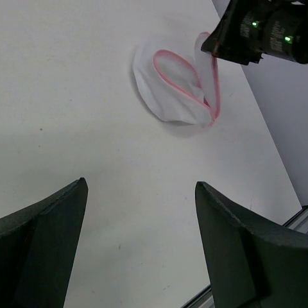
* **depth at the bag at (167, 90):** 17.0 in
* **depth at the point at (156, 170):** 15.9 in
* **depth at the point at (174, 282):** 14.0 in
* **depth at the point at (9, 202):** 10.4 in
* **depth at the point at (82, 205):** 5.6 in
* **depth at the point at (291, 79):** 27.0 in
